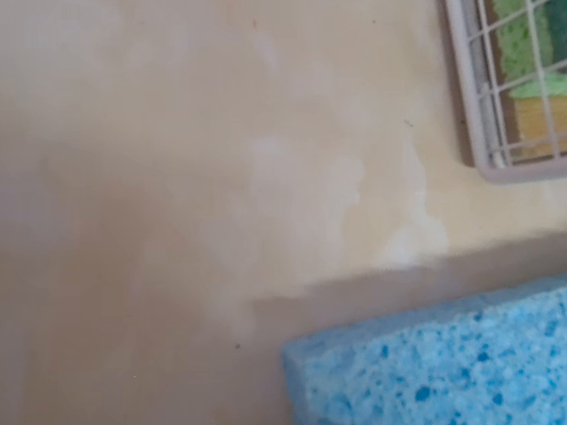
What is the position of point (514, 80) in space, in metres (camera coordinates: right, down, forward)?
(0.052, -0.028, 0.096)

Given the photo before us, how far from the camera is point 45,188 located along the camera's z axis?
0.084 meters

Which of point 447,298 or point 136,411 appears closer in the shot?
point 136,411

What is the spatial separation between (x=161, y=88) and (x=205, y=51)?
0.011 m

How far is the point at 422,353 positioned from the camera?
0.090 meters

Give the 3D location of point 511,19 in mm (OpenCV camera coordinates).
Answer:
(50, -40, 94)

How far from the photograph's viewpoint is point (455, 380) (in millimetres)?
92

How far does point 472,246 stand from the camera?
0.367ft

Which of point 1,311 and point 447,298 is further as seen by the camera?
point 447,298

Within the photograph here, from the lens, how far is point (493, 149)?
0.106m

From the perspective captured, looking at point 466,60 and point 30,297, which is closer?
point 30,297

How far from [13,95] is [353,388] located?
77 millimetres

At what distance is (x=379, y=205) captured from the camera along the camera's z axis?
0.104 m

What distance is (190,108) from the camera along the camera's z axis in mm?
92

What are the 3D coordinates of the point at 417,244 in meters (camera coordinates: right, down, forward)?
(0.033, 0.007, 0.107)

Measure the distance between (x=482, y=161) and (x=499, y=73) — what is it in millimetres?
20

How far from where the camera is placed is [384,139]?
105mm

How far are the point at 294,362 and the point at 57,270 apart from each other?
0.146ft

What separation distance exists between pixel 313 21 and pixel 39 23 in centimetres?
5.2

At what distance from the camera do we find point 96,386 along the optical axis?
0.281 feet
